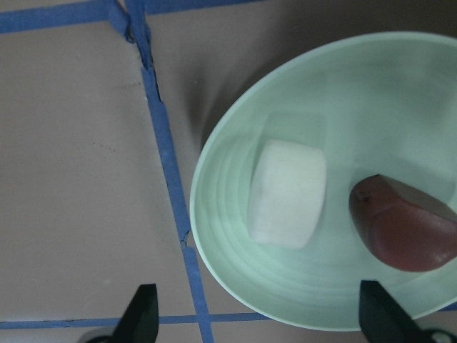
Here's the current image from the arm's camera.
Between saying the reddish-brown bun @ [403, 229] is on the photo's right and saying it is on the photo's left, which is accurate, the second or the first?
the first

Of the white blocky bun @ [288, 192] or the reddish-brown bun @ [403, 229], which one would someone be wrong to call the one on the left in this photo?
the reddish-brown bun

